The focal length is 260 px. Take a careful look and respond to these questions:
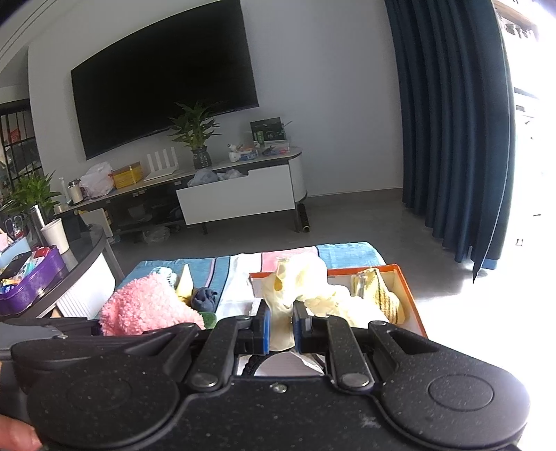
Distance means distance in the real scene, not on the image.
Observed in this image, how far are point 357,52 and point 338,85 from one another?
274 mm

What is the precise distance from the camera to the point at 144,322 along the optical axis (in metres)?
0.15

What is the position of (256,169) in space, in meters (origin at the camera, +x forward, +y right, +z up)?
(1.190, -0.114, 0.352)

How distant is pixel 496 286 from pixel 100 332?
3.986 ft

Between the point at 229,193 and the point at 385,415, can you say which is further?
the point at 229,193

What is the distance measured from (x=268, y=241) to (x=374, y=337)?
134.2 centimetres

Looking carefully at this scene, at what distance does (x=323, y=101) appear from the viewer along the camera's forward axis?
1.39 m

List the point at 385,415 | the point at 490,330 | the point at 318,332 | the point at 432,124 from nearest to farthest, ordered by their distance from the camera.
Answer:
1. the point at 385,415
2. the point at 318,332
3. the point at 490,330
4. the point at 432,124

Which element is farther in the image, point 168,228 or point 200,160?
point 168,228

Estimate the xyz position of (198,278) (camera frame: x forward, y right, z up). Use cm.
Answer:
(50.1, -16.5, -6.9)

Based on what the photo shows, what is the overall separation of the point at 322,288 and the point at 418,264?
106.7cm

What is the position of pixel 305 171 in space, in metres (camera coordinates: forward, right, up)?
(1.614, 0.162, 0.464)

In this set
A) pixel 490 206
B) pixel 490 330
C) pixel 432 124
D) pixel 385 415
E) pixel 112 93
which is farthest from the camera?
pixel 112 93

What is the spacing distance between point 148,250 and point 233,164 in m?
0.82

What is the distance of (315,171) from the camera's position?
161.7 centimetres

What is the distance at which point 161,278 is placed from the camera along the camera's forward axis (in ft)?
0.61

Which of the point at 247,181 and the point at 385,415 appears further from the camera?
the point at 247,181

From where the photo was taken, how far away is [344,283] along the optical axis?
0.37m

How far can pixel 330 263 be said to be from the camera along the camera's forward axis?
47.5 cm

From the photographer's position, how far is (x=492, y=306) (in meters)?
0.71

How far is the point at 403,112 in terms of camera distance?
125.1cm

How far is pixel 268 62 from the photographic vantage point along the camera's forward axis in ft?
4.19

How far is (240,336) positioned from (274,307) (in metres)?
0.04
